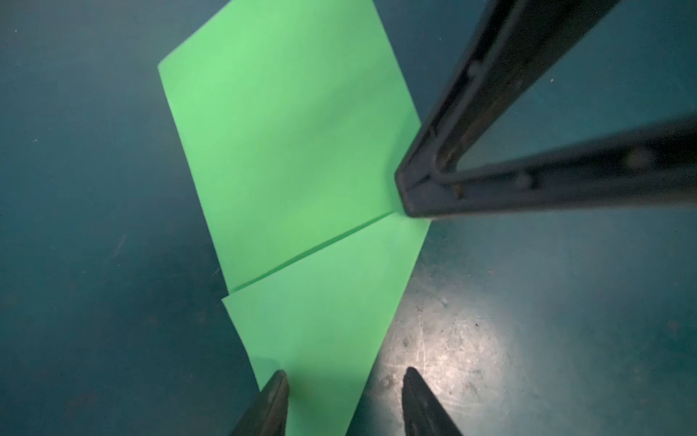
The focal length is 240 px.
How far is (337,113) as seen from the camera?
0.125 m

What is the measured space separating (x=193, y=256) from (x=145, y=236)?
28mm

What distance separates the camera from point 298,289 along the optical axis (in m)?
0.113

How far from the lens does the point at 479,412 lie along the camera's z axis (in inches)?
4.64

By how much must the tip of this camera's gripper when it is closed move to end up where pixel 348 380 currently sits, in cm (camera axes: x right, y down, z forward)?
(0.2, 1.2, 1.3)

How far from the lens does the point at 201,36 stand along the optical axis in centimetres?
14.4

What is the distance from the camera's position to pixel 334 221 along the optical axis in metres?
0.119

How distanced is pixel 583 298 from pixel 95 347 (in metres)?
0.248

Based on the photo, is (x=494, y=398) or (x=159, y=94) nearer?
(x=494, y=398)

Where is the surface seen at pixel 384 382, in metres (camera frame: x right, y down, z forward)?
(0.019, 0.071, 0.119)

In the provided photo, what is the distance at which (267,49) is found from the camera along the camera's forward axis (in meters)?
0.136

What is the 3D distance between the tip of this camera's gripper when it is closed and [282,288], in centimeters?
4.3

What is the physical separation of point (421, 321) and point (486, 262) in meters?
0.046

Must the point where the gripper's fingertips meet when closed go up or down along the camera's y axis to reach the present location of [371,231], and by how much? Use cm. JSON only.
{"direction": "up", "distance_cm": 4.9}

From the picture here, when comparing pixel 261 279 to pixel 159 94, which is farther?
pixel 159 94

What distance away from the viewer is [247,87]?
0.135m

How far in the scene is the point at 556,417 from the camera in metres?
0.118

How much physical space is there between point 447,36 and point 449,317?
15.5cm

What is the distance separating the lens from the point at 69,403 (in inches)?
4.54

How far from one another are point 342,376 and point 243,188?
9.8cm

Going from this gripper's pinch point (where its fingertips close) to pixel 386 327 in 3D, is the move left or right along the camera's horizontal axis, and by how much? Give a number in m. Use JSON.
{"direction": "right", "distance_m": 0.019}

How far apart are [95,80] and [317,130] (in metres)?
0.135

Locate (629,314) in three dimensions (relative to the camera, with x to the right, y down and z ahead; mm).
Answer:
(147, 41, 126)

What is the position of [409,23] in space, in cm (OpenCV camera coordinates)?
(3.9, -11.7, 15.0)
